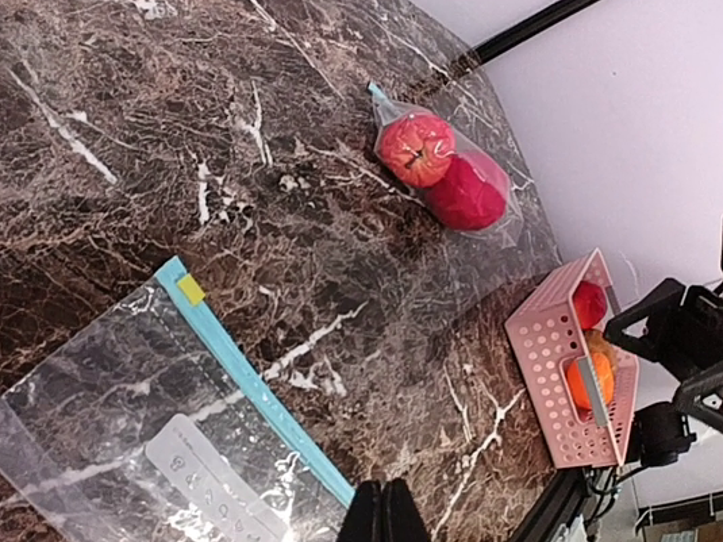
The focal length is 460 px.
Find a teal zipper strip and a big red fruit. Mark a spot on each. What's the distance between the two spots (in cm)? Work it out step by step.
Teal zipper strip: at (199, 316), depth ≈ 21.9 cm
Big red fruit: at (418, 145), depth ≈ 36.7 cm
Gap in the image plane ≈ 17.1 cm
Depth gap = 36.7 − 21.9 = 14.8 cm
Straight-line distance = √(gap in the image plane² + depth gap²) = √(17.1² + 14.8²) = 22.6 cm
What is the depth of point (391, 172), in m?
0.414
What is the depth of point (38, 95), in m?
0.182
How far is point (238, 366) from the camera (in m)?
0.226
